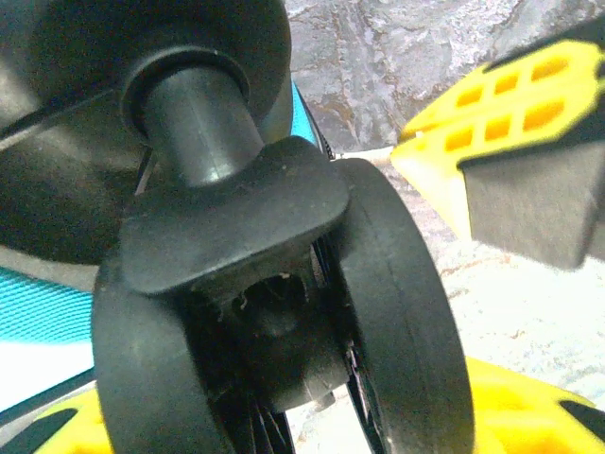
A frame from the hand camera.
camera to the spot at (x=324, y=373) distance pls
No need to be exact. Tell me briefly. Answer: The z-distance from the camera to the spot at (x=324, y=373) is 75 mm.
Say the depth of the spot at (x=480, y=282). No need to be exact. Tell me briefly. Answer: From the viewpoint of this photo, the spot at (x=480, y=282) is 248 mm away.
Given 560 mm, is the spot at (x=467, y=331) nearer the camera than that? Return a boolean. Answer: true
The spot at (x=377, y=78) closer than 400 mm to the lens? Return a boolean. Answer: true
